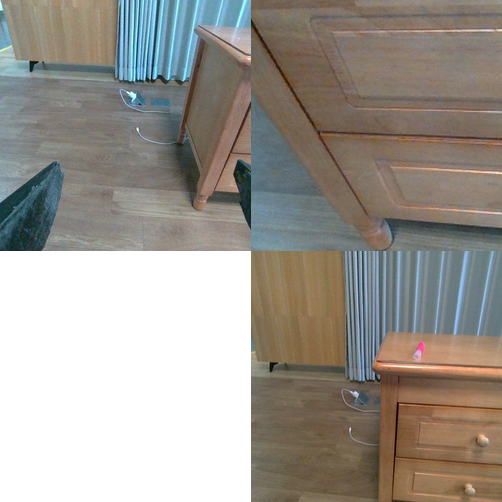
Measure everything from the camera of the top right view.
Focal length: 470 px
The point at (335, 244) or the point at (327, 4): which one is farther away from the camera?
The point at (335, 244).
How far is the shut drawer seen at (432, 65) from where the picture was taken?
300 mm.
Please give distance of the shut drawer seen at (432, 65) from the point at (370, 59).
41 mm.
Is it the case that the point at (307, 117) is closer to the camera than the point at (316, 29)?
No.
